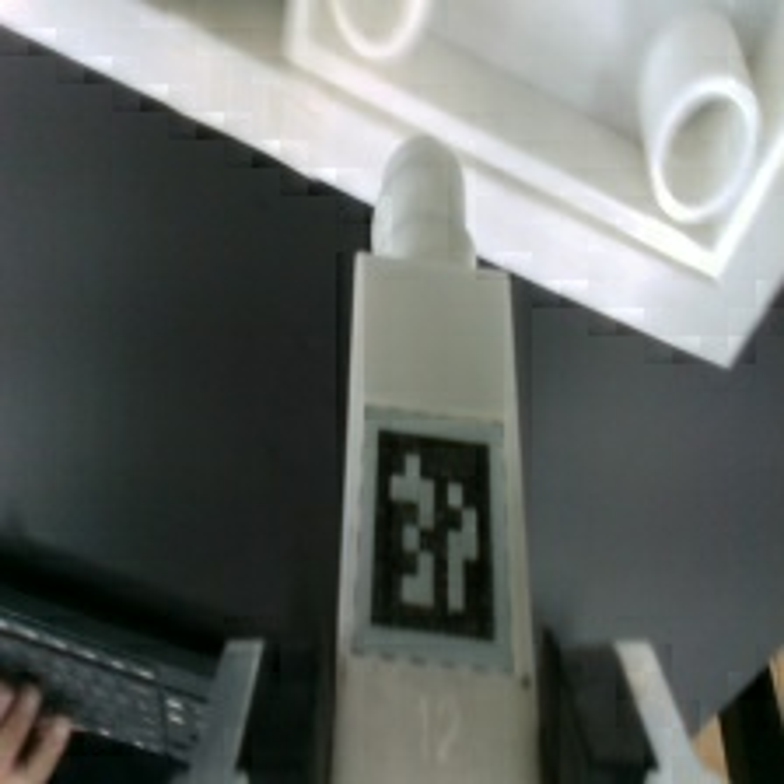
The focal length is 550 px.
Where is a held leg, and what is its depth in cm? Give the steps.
Location: (432, 421)
Opposite edges: (348, 460), (519, 460)
Size in pixels = 519 − 348 = 171 px
True size ≈ 2.5 cm
Depth = focal length × true size / size in pixels = 550 × 2.5 / 171 = 8.0 cm
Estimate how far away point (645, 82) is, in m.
0.199
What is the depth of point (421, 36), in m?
0.202
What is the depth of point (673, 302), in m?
0.213
